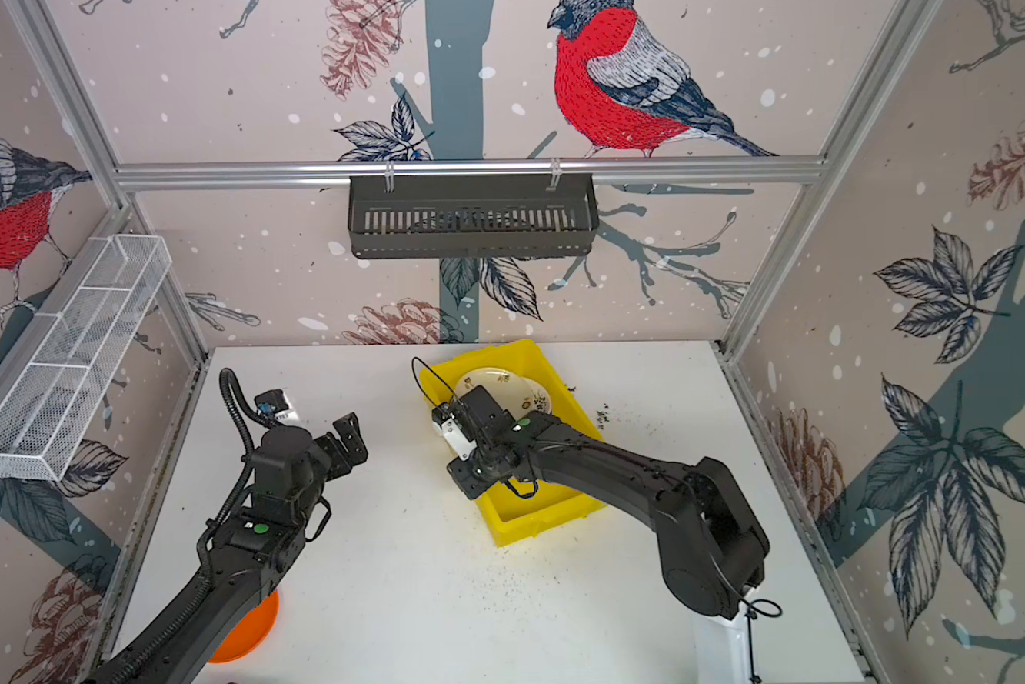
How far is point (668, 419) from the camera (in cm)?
113.0
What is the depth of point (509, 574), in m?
0.912
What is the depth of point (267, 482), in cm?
62.1
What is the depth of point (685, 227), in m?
1.082
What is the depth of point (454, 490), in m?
0.864
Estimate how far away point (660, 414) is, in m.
1.133
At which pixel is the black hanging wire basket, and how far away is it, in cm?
(394, 217), 96.9 cm
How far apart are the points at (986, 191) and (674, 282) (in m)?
0.531
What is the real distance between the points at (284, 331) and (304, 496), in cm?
69.3
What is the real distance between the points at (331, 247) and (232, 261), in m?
0.200
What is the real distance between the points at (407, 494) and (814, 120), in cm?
92.7
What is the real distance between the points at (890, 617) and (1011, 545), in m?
0.246
